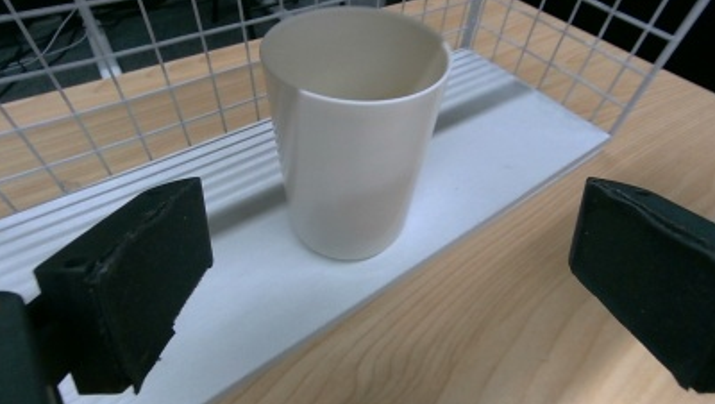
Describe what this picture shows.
A plain white cup sits on a white board in front of a white wire grid on a wood-grain surface, with two dark gripper fingers at the sides.
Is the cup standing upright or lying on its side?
The cup is standing upright.
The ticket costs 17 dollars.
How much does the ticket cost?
17 dollars
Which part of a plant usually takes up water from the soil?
The roots
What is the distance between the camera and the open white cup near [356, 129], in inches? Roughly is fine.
5
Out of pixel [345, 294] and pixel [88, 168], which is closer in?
pixel [345, 294]
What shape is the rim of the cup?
The rim of the cup is round.
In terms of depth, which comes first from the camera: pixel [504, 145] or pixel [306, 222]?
pixel [306, 222]
